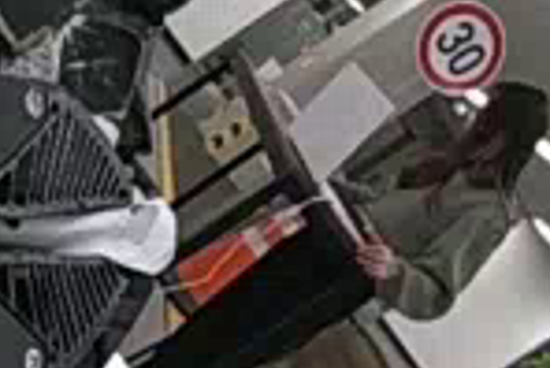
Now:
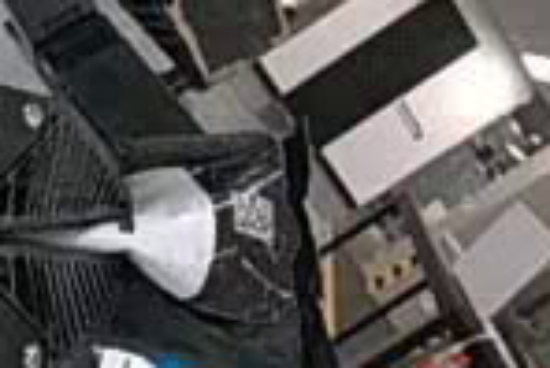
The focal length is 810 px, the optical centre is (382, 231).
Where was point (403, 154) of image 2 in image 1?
[237, 6]
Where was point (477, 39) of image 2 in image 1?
out of view
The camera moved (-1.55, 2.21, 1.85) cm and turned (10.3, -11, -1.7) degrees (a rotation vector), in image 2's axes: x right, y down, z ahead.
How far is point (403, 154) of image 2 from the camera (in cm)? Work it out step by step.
Same point in image 1: (237, 6)
Lens distortion: small
Without the rotation = (237, 6) rotated by (-10.3, 11, 1.7) degrees = (401, 158)
Disparity in y = 158 − 154 = 4 px, too small to triangulate
Depth by eye ≈ 738.1 cm
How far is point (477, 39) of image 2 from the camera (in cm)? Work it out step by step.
Same point in image 1: out of view, so can't triangulate
Depth by eye ≈ 714.1 cm
